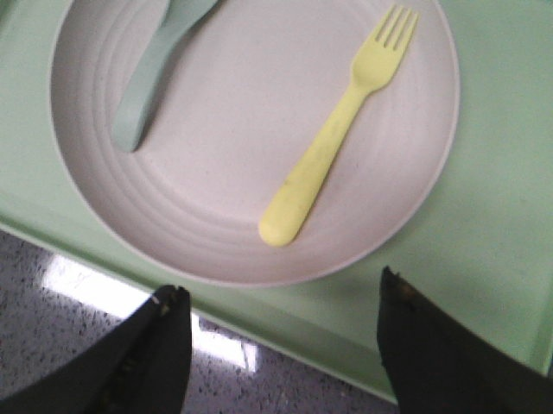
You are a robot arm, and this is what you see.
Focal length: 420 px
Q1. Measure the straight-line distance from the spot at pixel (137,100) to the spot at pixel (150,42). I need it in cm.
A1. It's about 3.8cm.

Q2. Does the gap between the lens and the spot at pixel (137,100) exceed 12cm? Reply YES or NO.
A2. YES

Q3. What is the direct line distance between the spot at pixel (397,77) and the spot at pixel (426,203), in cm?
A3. Roughly 7.8cm.

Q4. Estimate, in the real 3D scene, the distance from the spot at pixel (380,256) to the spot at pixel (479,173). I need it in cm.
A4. The distance is about 7.6cm.

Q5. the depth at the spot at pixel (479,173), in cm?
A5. Looks like 24.8cm.

